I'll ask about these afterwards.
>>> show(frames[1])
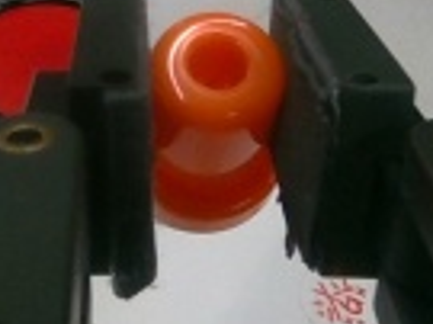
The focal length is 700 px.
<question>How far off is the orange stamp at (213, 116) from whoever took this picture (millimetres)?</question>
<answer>97</answer>
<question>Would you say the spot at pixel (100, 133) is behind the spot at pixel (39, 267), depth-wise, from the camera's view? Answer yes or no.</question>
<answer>Yes</answer>
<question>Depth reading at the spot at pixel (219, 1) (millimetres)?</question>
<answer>277</answer>
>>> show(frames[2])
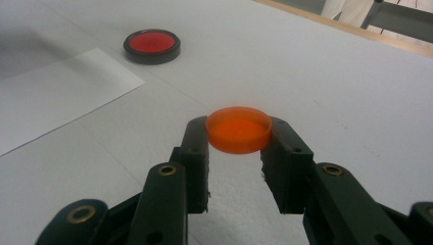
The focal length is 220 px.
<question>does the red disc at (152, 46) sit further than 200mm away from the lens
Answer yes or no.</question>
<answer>Yes</answer>
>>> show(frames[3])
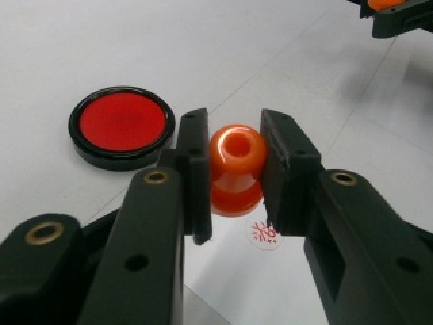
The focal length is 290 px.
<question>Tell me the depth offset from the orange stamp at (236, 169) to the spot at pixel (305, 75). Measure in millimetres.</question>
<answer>192</answer>
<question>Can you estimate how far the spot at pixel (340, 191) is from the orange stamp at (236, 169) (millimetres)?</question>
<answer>36</answer>
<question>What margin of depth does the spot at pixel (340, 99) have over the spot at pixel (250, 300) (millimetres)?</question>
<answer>122</answer>
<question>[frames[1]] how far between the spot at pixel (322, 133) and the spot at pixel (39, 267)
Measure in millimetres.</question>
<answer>40</answer>
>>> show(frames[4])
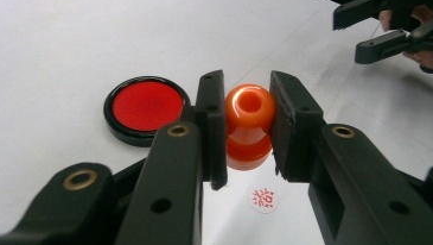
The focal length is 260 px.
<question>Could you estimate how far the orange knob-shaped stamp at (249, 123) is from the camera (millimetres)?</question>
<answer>99</answer>
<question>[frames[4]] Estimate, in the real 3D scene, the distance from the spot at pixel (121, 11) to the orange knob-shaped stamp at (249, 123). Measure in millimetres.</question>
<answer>289</answer>
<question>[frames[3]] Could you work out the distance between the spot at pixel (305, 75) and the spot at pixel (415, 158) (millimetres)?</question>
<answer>123</answer>
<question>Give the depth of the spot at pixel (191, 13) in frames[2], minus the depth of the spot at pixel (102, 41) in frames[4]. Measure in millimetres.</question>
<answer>98</answer>
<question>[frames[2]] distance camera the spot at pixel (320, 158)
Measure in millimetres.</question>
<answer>181</answer>
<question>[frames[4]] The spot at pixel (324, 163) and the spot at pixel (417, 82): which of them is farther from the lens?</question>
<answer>spot at pixel (417, 82)</answer>
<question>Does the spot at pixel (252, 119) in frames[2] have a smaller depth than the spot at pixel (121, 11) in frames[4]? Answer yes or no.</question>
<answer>Yes</answer>
